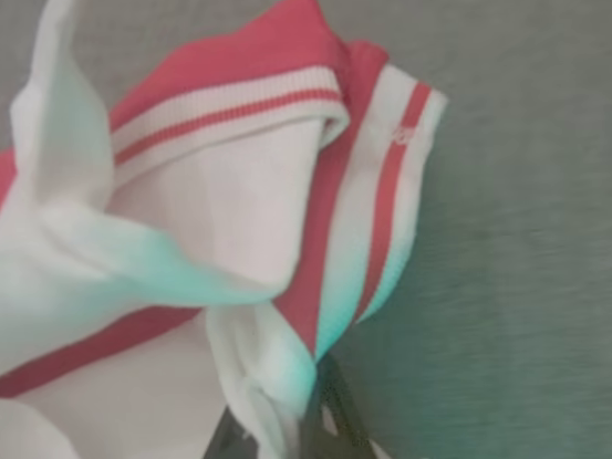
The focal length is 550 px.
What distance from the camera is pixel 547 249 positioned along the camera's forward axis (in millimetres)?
134

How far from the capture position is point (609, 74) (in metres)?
0.145

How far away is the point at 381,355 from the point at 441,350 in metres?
0.014

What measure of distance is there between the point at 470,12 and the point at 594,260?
70mm

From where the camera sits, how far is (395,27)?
0.152 meters

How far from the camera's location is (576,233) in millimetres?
135

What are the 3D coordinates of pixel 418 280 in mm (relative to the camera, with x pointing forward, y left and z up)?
(134, -27, -13)

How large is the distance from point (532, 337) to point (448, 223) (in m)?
0.034

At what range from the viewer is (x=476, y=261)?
135 mm

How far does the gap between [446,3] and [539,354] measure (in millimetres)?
92

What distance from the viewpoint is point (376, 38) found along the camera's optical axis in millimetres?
151

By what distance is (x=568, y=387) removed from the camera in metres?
0.126

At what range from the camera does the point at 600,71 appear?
0.477ft

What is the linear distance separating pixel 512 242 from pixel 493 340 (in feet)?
0.079

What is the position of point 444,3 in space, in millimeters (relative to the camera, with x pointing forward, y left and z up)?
(153, -35, 57)

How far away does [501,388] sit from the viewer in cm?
12.7

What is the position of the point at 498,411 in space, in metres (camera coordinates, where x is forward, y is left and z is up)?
(0.126, -0.046, -0.043)
